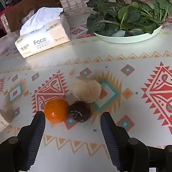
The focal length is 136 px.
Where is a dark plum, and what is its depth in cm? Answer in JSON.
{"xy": [80, 111], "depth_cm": 15.7}
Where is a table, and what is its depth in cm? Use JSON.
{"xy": [166, 139], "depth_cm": 11.0}
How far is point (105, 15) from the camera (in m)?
0.25
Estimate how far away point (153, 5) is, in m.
0.20
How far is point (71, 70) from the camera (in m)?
0.25
